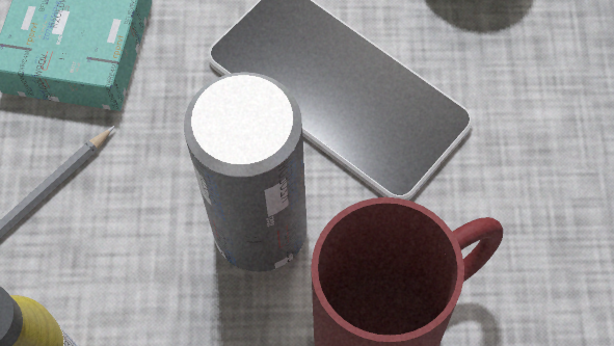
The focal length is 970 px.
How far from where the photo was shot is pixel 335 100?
1.914ft

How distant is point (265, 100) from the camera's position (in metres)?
0.440

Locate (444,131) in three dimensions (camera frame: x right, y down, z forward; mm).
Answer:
(81, -25, 573)

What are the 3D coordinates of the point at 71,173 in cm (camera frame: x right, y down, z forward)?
(-13.6, 0.0, 57.0)

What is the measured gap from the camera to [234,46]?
0.601 metres

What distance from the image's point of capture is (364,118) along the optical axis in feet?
1.896

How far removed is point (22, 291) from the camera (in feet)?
1.786

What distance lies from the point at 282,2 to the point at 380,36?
6.5cm

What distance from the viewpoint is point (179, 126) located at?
0.587 m

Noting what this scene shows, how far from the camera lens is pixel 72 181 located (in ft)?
1.879

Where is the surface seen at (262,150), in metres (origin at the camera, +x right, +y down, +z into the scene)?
(-0.020, -0.010, 0.429)

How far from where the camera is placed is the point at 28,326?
42.0 cm

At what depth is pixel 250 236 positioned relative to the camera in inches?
19.41
